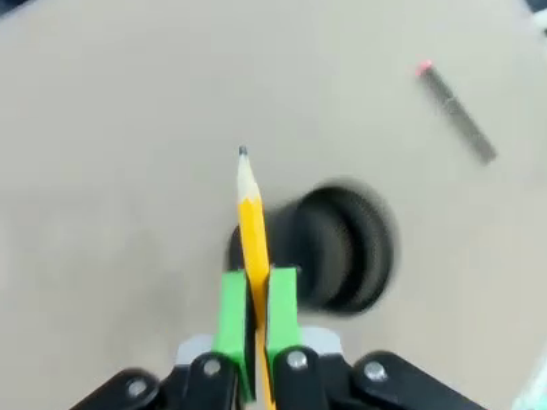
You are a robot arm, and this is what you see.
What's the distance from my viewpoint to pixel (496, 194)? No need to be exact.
0.51 metres
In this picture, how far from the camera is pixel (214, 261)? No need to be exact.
0.36 metres
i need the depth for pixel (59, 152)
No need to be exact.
0.32 metres
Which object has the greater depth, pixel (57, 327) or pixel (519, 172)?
pixel (519, 172)
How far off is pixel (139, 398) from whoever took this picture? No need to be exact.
0.10 metres
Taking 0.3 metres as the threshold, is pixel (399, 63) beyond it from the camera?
yes
